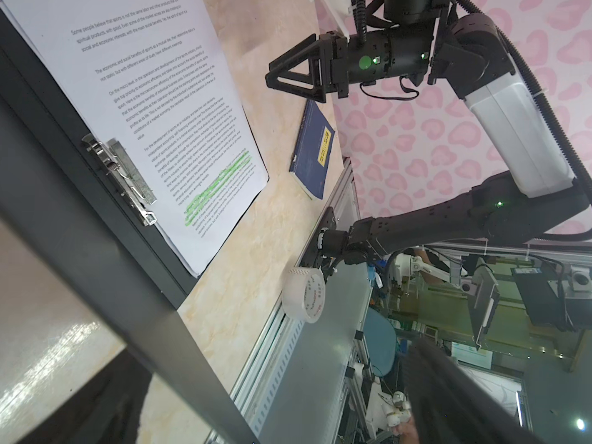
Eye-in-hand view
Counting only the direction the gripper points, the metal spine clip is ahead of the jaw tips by 199 millimeters.
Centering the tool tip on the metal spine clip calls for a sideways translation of 149 millimeters to the left.
